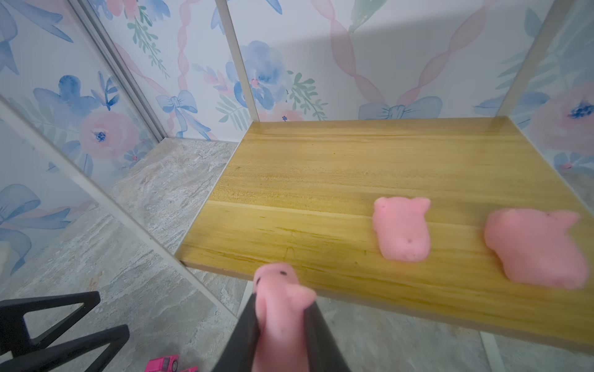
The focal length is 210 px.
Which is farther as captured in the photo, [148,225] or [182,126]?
[182,126]

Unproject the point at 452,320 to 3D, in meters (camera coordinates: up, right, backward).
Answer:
(-0.071, 0.097, -0.117)

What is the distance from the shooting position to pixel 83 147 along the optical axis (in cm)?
53.1

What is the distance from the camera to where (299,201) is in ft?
0.617

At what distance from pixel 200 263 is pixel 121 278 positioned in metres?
0.301

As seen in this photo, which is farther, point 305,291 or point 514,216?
point 514,216

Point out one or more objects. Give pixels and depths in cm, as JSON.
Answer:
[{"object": "pink pig", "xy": [279, 290], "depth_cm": 8.3}]

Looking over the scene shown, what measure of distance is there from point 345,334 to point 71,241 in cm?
55.1

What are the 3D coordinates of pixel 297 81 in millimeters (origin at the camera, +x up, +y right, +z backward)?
(206, 35, -442)

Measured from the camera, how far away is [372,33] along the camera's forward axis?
1.138 feet

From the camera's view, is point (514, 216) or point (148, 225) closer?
point (514, 216)

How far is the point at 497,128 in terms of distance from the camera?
0.678 ft

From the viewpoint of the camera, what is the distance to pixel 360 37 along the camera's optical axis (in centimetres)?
35.6

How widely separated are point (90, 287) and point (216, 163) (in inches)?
12.62

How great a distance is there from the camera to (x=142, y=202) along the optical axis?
0.479 m

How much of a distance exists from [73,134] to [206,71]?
357 mm

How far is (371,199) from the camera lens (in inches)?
6.91

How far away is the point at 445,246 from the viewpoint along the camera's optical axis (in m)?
0.140
